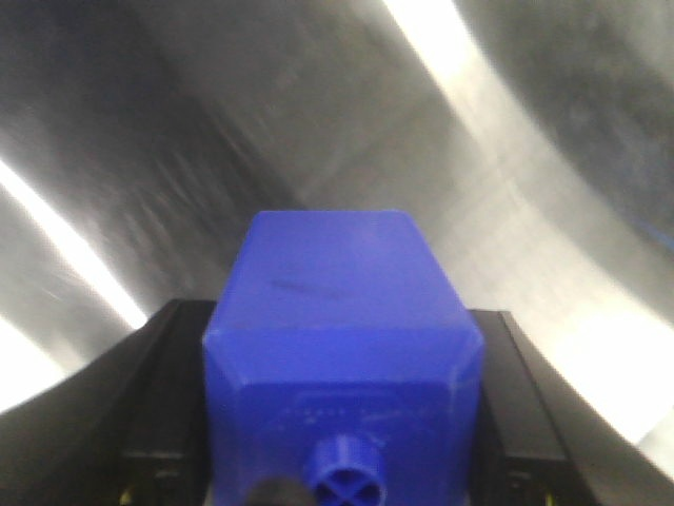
estimated depth of the small round stud at (342, 474): 7.7 cm
less depth (the surface at (393, 410) vs the surface at (28, 141)): the surface at (393, 410)
the surface at (112, 158) camera range: 24.2 cm
the surface at (479, 297) depth from viewpoint: 24.7 cm
the surface at (387, 356) camera range: 7.8 cm
distance from camera to the surface at (262, 478): 8.1 cm
the surface at (309, 122) range from camera: 24.9 cm
